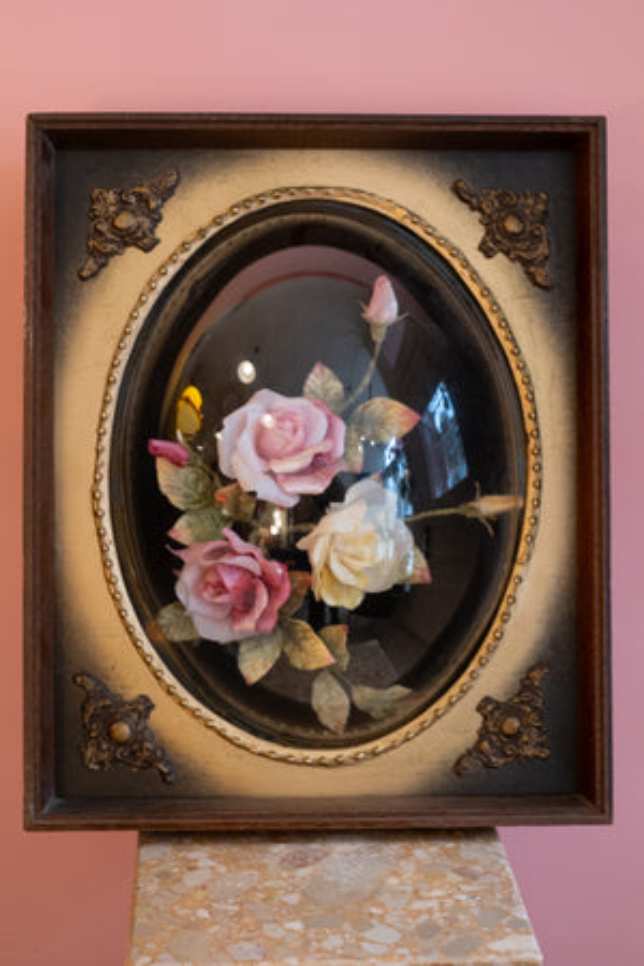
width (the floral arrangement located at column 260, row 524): 206 mm.
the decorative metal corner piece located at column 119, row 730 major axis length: 83 mm.
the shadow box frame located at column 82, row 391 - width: 344 mm.
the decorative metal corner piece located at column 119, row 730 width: 52 mm.
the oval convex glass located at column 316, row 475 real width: 243 mm.
